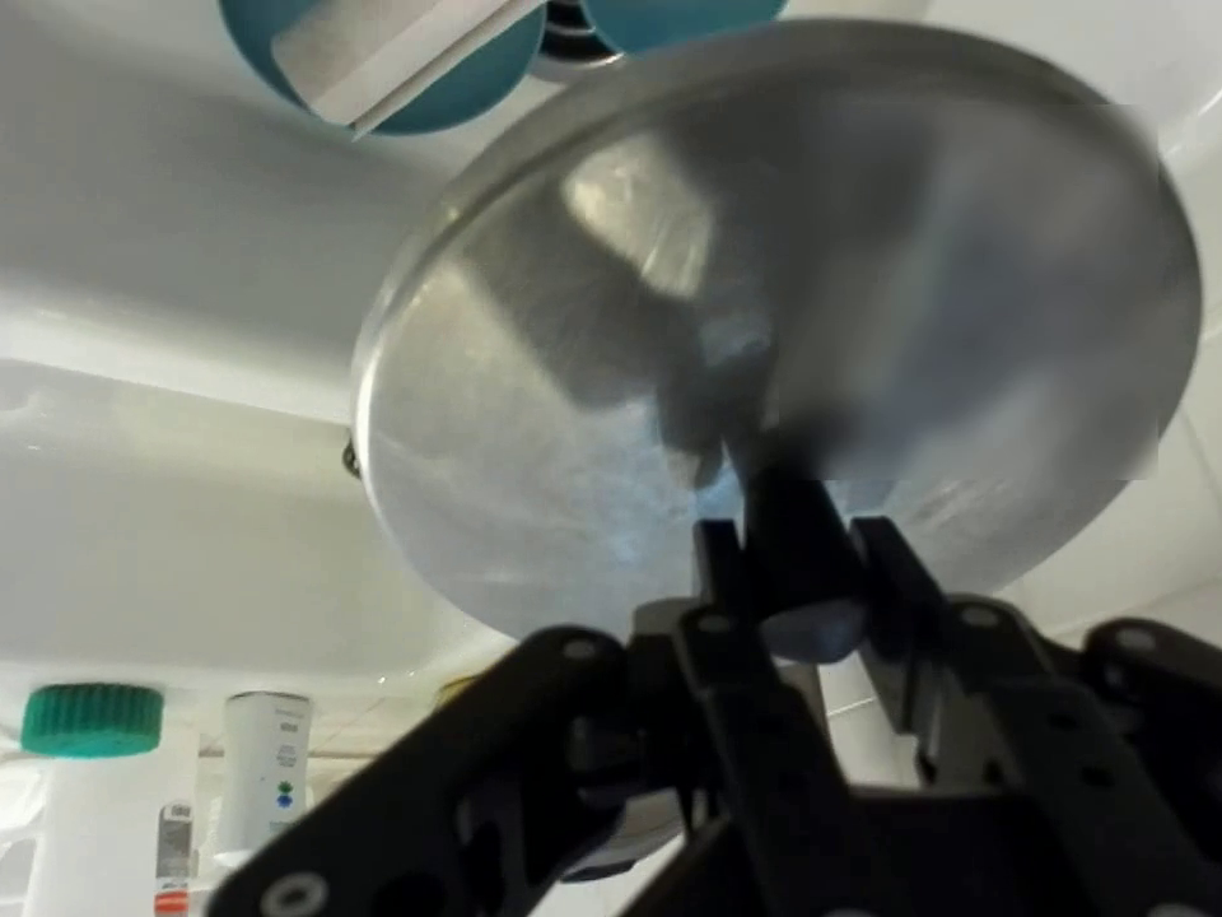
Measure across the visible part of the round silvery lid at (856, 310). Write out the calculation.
Physical span ≈ 14.0 cm
Edges: (353, 363), (1199, 274)
Apparent span = √((1199 - 353)² + (363 - 274)²) = 851 px
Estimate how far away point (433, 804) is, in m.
0.091
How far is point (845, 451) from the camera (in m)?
0.172
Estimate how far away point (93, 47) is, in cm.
44.9
